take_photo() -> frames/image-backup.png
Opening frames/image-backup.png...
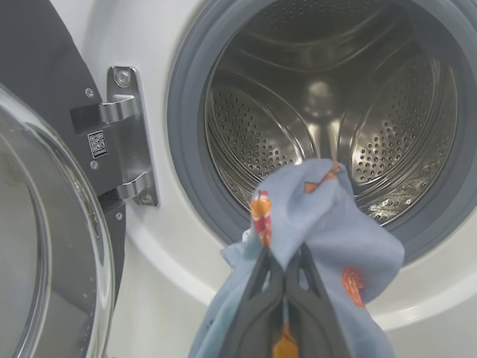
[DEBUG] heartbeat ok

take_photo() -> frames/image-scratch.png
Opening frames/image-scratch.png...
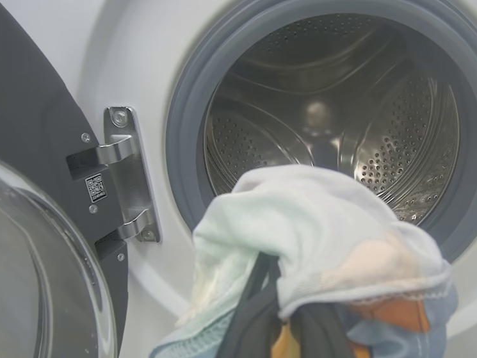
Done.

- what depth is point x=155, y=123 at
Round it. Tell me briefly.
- It's about 12 inches away.
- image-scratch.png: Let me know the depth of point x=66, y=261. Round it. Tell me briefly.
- It's about 7 inches away.
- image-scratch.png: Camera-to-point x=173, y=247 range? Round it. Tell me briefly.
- Maybe 14 inches.
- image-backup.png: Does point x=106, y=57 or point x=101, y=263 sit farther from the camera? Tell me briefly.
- The farther one is point x=106, y=57.
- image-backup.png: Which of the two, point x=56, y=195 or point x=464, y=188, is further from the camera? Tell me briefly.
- Point x=464, y=188 lies farther out.
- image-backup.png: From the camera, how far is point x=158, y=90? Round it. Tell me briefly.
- That's 12 inches.
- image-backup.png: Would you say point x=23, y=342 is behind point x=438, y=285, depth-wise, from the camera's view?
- no
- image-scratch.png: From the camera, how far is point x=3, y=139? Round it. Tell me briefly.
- About 8 inches from the camera.
